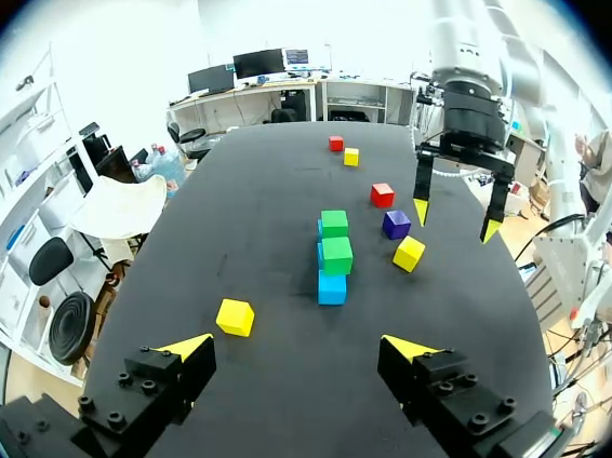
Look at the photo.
Question: Teleop here, how wide is the green cube located at <336, 253> so I can set the jaws, in cm? Format: JSON
Answer: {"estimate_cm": 3.1}

Question: How far does the camera sit from the red cube located at <383, 193>, in cm? Format: JSON
Answer: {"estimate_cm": 35.1}

